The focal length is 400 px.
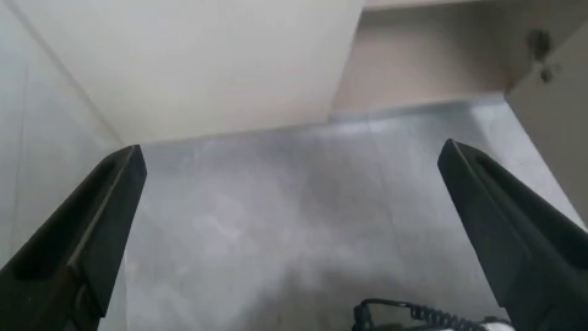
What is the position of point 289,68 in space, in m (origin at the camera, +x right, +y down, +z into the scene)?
(-0.008, -0.153, 0.632)

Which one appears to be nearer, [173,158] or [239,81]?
[239,81]

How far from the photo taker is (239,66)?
602 millimetres

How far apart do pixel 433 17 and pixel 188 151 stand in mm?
612

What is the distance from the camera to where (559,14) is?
72.1 centimetres

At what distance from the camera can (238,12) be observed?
49.2cm

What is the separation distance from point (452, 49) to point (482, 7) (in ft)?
0.412

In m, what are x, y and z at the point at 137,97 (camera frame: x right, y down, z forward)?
(-0.252, -0.109, 0.627)

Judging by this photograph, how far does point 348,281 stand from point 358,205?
0.163 metres

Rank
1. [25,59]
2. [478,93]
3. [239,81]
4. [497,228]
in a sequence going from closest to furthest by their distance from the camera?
[497,228] < [25,59] < [239,81] < [478,93]

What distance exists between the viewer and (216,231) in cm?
83.1

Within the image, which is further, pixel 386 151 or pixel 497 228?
pixel 386 151

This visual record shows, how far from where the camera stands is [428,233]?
87.3 centimetres

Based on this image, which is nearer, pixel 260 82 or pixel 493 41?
pixel 260 82

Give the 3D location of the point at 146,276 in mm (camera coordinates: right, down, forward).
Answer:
(-301, 225, 786)

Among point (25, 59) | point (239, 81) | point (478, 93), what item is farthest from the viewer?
point (478, 93)

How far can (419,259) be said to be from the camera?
2.801ft

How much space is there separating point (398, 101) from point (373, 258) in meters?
0.327

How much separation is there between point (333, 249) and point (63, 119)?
0.561 meters

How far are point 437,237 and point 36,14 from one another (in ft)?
2.660

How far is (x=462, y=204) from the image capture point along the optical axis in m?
0.116

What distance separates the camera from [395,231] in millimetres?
868

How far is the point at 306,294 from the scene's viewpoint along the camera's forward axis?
80.6cm
